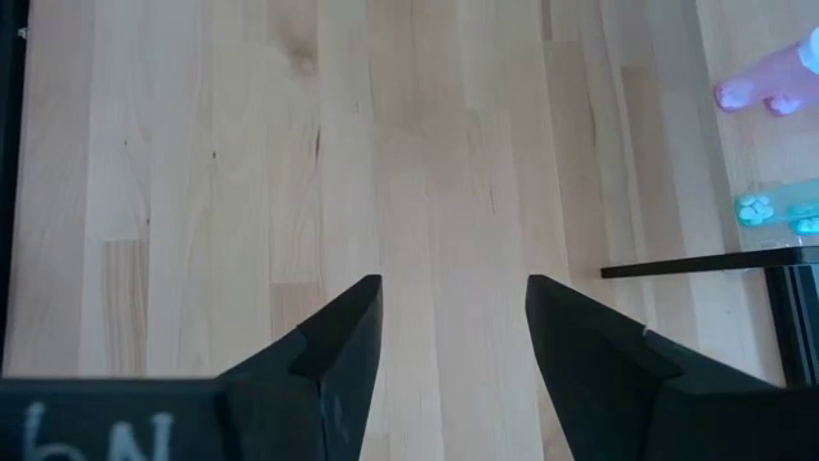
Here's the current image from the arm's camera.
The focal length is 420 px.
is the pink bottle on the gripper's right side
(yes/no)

Yes

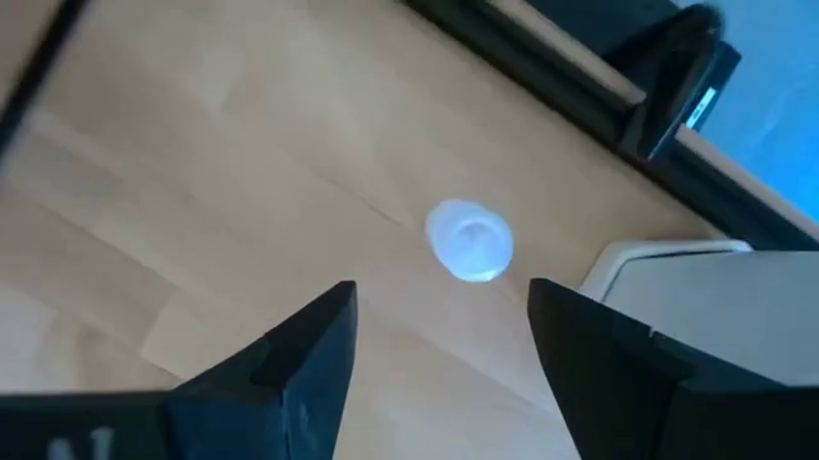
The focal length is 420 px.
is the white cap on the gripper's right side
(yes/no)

Yes

